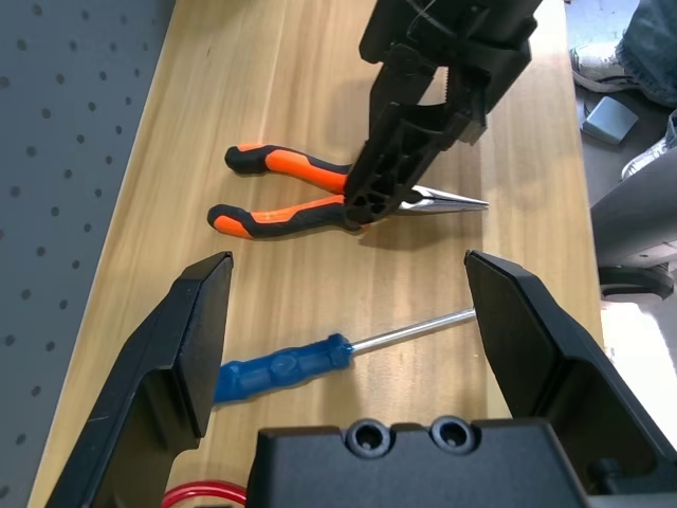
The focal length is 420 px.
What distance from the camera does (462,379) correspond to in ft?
0.65

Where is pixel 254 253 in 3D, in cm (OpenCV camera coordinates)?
(-5.0, -0.2, 25.3)

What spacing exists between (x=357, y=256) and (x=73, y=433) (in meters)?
0.19

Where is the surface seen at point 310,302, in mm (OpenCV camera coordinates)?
(-15, 25, 233)

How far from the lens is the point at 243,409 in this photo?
22.0cm

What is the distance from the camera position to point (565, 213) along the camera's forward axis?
22.9cm

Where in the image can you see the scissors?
(213, 495)

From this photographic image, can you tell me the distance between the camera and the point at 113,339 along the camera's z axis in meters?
0.25

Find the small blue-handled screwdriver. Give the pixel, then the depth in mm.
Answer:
(286, 366), 211 mm

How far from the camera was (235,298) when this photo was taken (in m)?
0.24

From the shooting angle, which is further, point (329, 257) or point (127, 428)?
point (329, 257)

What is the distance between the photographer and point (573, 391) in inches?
3.28

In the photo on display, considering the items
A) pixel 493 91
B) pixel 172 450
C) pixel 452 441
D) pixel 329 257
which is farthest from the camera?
pixel 329 257

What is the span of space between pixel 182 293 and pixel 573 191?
0.728 ft

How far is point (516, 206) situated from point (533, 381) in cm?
16.4

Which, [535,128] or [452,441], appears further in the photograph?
[535,128]

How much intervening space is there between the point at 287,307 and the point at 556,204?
0.16m

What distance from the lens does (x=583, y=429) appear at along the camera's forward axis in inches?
3.21

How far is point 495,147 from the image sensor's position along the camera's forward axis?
0.25 metres
